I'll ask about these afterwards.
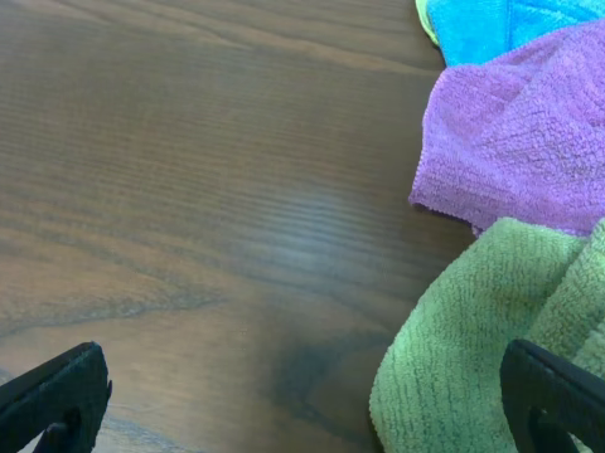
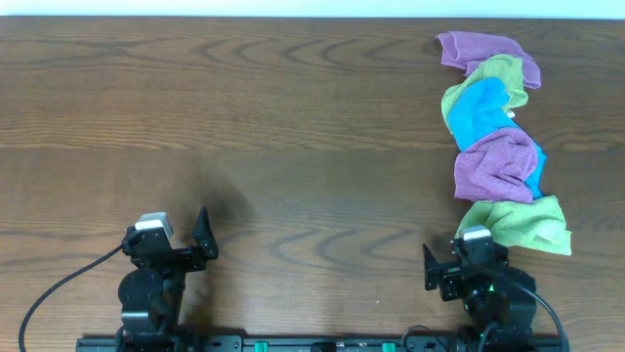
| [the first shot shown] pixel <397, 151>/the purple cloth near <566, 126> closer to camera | purple cloth near <566, 126> |
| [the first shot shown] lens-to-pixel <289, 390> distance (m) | 0.173 |
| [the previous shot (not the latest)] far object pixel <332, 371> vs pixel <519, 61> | pixel <519, 61> |
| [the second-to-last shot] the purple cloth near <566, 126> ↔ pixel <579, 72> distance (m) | 0.036 |
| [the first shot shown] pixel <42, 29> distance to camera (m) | 0.275 |
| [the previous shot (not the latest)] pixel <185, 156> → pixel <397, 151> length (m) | 0.123 |
